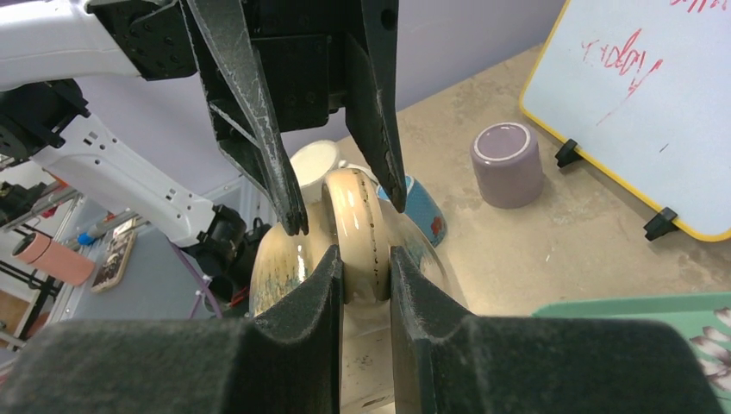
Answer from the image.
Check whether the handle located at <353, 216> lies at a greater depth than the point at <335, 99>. no
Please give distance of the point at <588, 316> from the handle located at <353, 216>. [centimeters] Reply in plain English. Straight-line distance, the point at <588, 316> to the handle located at <353, 216>: 37.1cm.
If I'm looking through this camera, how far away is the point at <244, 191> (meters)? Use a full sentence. Relative to the camera, the point at <244, 191> sits at a depth of 0.804m.
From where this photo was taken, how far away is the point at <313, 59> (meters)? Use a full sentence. The z-distance from the camera to the point at <313, 59> is 0.186m.
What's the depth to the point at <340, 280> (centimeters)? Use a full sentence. The camera is separated from the point at <340, 280> by 11.0cm.
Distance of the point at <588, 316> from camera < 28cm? no
